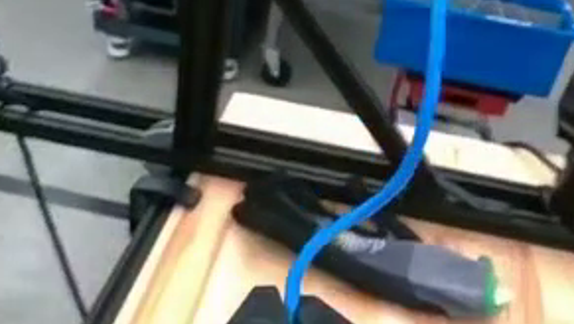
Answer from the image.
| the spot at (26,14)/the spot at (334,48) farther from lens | The spot at (26,14). |
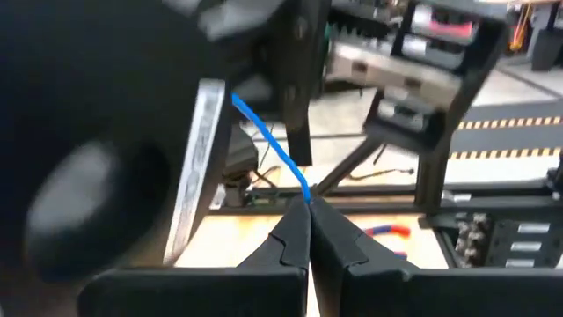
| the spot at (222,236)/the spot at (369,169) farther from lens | The spot at (369,169). |
